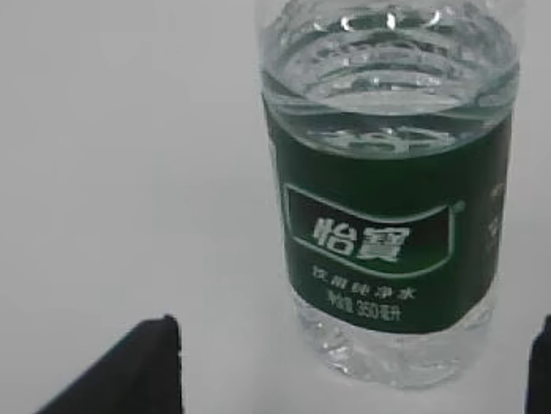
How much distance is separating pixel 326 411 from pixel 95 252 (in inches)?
3.91

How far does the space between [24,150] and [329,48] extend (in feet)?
0.610

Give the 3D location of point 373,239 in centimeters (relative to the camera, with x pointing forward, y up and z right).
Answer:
(17.5, -0.7, 2.2)

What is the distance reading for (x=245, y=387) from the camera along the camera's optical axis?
22.0 cm

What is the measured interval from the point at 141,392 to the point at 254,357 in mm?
129

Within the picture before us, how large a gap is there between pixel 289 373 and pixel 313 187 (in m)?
0.071

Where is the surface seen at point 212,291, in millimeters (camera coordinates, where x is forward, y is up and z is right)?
(248, -26, -20)

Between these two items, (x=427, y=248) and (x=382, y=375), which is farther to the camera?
(x=382, y=375)

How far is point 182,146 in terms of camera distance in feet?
1.005

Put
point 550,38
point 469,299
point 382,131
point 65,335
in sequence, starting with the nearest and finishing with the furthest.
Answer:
point 382,131 → point 469,299 → point 65,335 → point 550,38

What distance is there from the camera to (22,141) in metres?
0.314

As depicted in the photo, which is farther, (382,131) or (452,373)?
(452,373)

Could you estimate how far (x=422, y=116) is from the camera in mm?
158

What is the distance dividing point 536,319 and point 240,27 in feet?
0.692

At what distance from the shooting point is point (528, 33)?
359mm

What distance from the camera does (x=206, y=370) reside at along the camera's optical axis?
226mm

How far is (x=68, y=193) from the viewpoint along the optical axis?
28.9 cm

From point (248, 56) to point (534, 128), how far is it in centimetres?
13.2

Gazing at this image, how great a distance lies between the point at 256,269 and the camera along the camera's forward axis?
0.254 m

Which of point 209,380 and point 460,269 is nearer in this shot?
point 460,269

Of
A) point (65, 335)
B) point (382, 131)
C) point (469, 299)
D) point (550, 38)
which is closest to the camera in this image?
point (382, 131)

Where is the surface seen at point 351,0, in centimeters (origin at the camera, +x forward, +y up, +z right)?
(15.5, 4.2, 1.5)

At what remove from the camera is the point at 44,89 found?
342 millimetres
